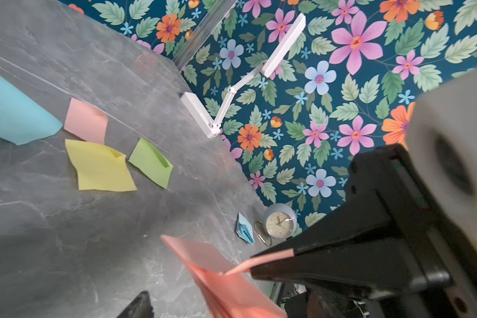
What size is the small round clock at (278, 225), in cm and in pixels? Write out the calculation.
Actual size ≈ 8.6 cm
Edges: (276, 238), (283, 204)
Apparent size = √((283 - 276)² + (238 - 204)²) = 35 px
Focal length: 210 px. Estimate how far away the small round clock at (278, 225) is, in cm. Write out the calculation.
Distance from the camera = focal length × actual size / apparent size = 210 × 8.6 / 35 = 51.6 cm
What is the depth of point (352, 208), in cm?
10.8
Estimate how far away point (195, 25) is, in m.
0.69
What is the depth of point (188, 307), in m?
0.28
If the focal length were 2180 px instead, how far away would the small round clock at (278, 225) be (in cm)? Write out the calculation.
Distance from the camera = focal length × actual size / apparent size = 2180 × 8.6 / 35 = 535.7 cm
